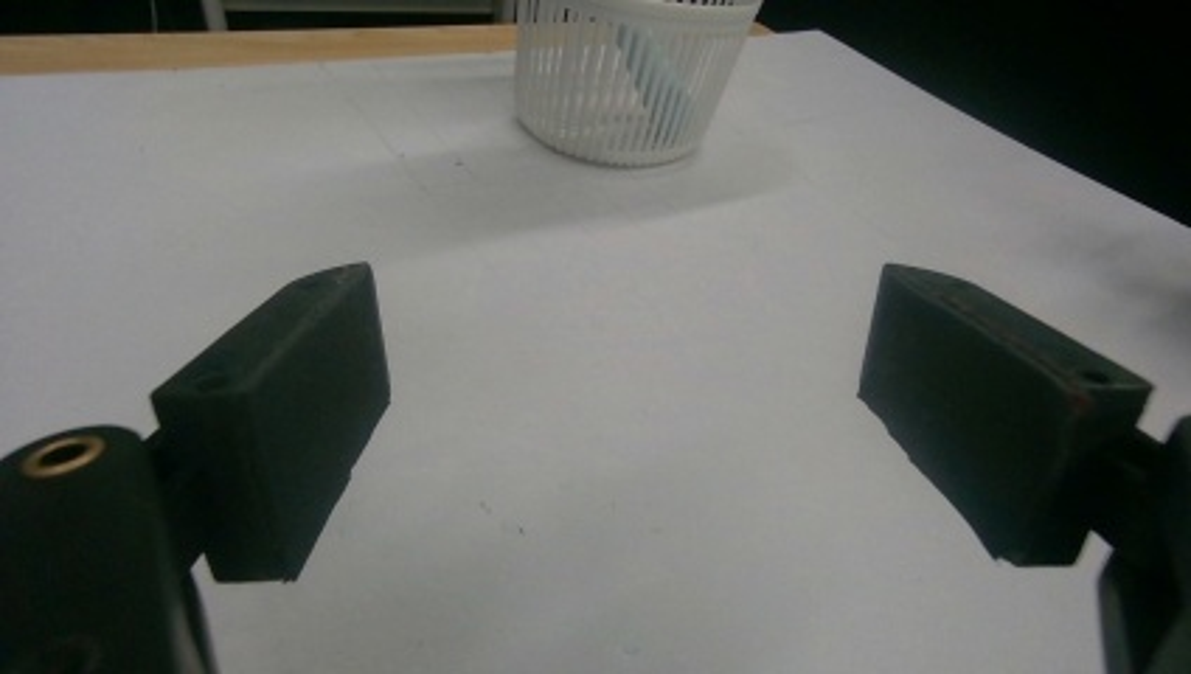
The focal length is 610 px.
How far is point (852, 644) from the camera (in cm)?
18.6
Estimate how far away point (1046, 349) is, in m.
0.073
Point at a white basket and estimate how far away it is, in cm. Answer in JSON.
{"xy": [627, 63], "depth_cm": 31.4}
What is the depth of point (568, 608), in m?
0.176
